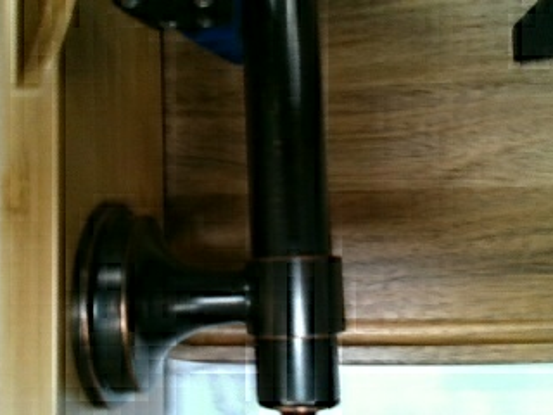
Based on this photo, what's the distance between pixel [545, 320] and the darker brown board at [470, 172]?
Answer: 61 mm
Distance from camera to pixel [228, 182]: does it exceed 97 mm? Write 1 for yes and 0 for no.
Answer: 1
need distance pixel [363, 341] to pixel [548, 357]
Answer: 68 mm
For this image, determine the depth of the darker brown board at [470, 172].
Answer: 205 mm
